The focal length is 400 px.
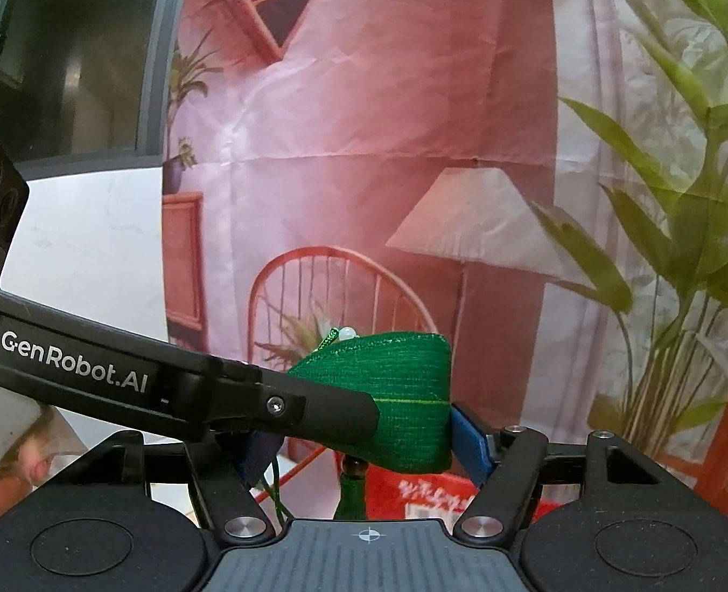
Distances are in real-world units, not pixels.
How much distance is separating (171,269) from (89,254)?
357 mm

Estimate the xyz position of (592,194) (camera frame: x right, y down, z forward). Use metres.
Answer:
(0.273, -0.124, 0.416)

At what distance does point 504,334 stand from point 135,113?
132.0cm

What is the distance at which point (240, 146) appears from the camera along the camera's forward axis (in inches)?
28.23

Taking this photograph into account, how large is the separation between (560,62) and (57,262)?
1.283m

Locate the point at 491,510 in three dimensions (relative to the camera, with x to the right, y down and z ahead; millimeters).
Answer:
(22, 36, 59)

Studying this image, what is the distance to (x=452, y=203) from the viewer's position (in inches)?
20.40

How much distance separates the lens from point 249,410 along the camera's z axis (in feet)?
0.273

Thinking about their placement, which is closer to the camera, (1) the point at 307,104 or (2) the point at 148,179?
(1) the point at 307,104

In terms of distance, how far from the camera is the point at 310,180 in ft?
2.096

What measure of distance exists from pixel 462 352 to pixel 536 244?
0.596ft

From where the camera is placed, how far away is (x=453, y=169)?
0.508 meters

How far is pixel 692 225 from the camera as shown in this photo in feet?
1.144

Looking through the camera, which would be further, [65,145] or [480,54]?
[65,145]

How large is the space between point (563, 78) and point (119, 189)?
113.9cm

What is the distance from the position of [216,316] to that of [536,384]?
25.72 inches

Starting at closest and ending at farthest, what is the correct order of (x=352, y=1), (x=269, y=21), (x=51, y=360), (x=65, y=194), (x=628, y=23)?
1. (x=51, y=360)
2. (x=628, y=23)
3. (x=352, y=1)
4. (x=269, y=21)
5. (x=65, y=194)

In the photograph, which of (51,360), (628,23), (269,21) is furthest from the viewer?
(269,21)

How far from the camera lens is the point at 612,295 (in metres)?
0.421

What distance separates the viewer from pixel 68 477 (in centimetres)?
5.8

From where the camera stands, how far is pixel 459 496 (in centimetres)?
37.5

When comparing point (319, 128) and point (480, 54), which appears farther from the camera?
point (319, 128)

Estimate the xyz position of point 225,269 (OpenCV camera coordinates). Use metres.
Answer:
(-0.284, -0.056, 0.790)
